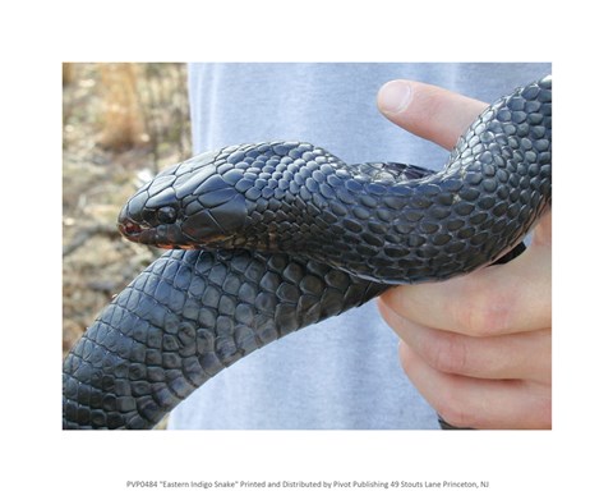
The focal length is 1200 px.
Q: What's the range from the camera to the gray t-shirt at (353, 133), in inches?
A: 22.7 inches
